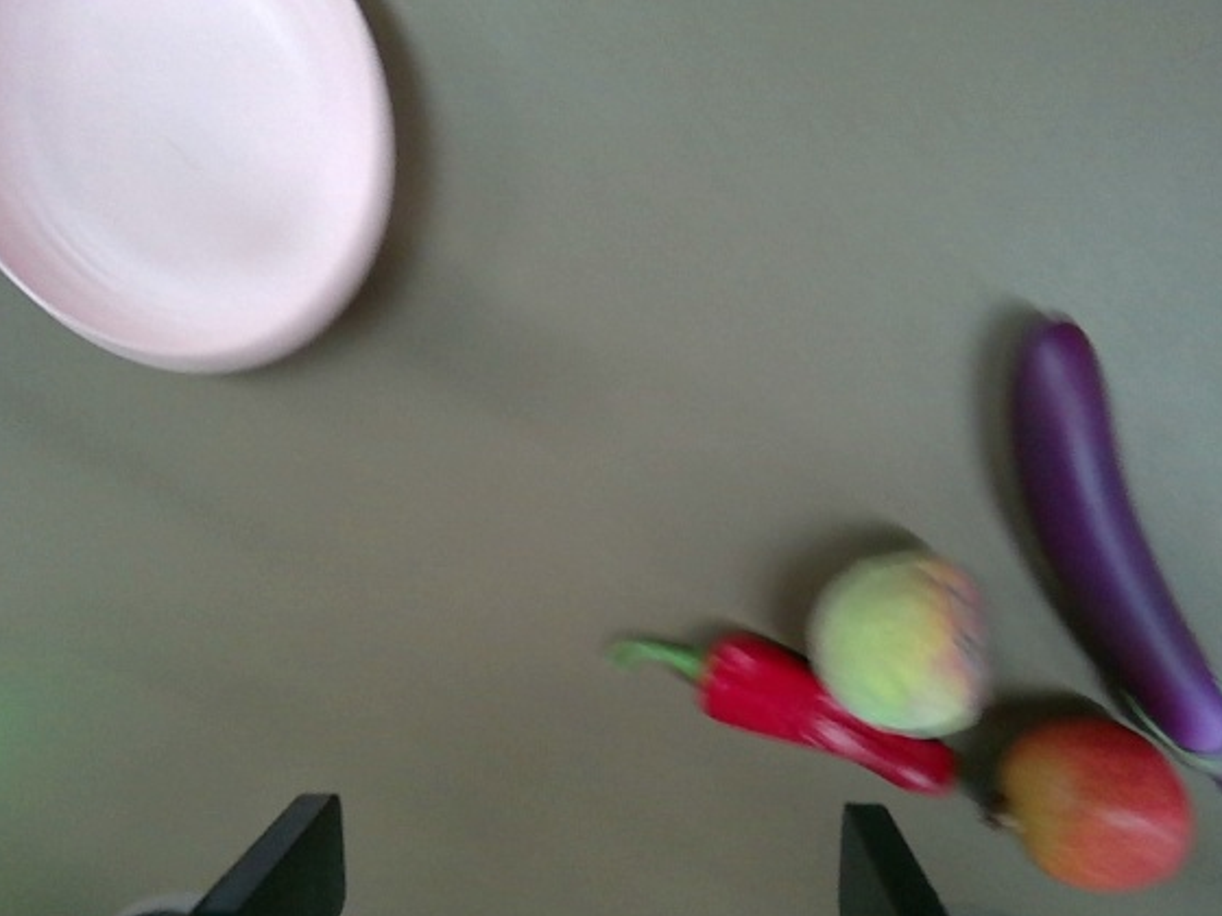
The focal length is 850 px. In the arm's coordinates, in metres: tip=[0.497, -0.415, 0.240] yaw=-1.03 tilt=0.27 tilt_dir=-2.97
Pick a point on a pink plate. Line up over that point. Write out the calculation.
Pink plate: pixel (171, 162)
Spot straight below the gripper: (674, 488)
Offset right in the picture ~ -0.213 m
Offset up in the picture ~ 0.146 m
Picture right, in the arm's axes = (cos(yaw), sin(yaw)) = (cos(-1.03), sin(-1.03)) = (0.515, -0.857)
Picture up, in the arm's axes = (-sin(yaw), cos(yaw)) = (0.857, 0.515)
Move = offset right * picture right + offset up * picture up = -0.213 * (0.515, -0.857) + 0.146 * (0.857, 0.515) = (0.015, 0.258) m
New position = tip + move = (0.497, -0.415) + (0.015, 0.258) = (0.512, -0.157) m
Distance to move = sqrt(0.015**2 + 0.258**2) = 0.258 m
Lined up already (within 0.02 m)? 0.258 >= 0.02, so no
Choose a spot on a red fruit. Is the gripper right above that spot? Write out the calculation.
Red fruit: pixel (1098, 805)
Spot straight below the gripper: (674, 488)
Offset right in the picture ~ 0.188 m
Offset up in the picture ~ -0.126 m
Picture right, in the arm's axes = (cos(yaw), sin(yaw)) = (cos(-1.03), sin(-1.03)) = (0.515, -0.857)
Picture up, in the arm's axes = (-sin(yaw), cos(yaw)) = (0.857, 0.515)
Move = offset right * picture right + offset up * picture up = 0.188 * (0.515, -0.857) + (-0.126) * (0.857, 0.515) = (-0.011, -0.226) m
New position = tip + move = (0.497, -0.415) + (-0.011, -0.226) = (0.486, -0.641) m
Distance to move = sqrt((-0.011)**2 + (-0.226)**2) = 0.226 m
Lined up (within 0.02 m)? 0.226 >= 0.02, so no
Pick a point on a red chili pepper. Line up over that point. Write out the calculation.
Red chili pepper: pixel (758, 685)
Spot straight below the gripper: (674, 488)
Offset right in the picture ~ 0.040 m
Offset up in the picture ~ -0.086 m
Picture right, in the arm's axes = (cos(yaw), sin(yaw)) = (cos(-1.03), sin(-1.03)) = (0.515, -0.857)
Picture up, in the arm's axes = (-sin(yaw), cos(yaw)) = (0.857, 0.515)
Move = offset right * picture right + offset up * picture up = 0.040 * (0.515, -0.857) + (-0.086) * (0.857, 0.515) = (-0.053, -0.079) m
New position = tip + move = (0.497, -0.415) + (-0.053, -0.079) = (0.444, -0.494) m
Distance to move = sqrt((-0.053)**2 + (-0.079)**2) = 0.095 m
Lined up already (within 0.02 m)? 0.095 >= 0.02, so no
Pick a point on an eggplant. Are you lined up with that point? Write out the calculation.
Eggplant: pixel (1087, 531)
Spot straight below the gripper: (674, 488)
Offset right in the picture ~ 0.174 m
Offset up in the picture ~ -0.007 m
Picture right, in the arm's axes = (cos(yaw), sin(yaw)) = (cos(-1.03), sin(-1.03)) = (0.515, -0.857)
Picture up, in the arm's axes = (-sin(yaw), cos(yaw)) = (0.857, 0.515)
Move = offset right * picture right + offset up * picture up = 0.174 * (0.515, -0.857) + (-0.007) * (0.857, 0.515) = (0.084, -0.153) m
New position = tip + move = (0.497, -0.415) + (0.084, -0.153) = (0.581, -0.568) m
Distance to move = sqrt(0.084**2 + (-0.153)**2) = 0.175 m
Lined up (within 0.02 m)? 0.175 >= 0.02, so no
